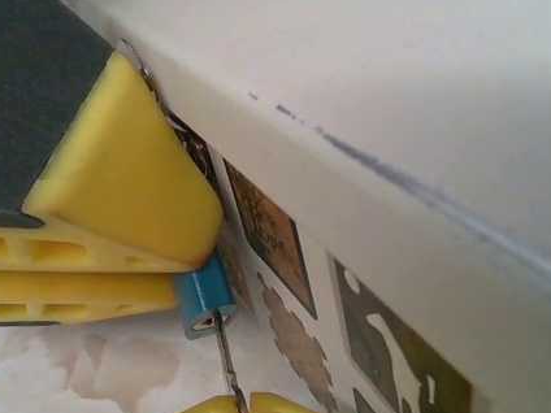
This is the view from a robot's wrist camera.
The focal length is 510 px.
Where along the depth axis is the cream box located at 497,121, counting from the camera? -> 0.049 m
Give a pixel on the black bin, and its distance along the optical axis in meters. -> I don't see a black bin.
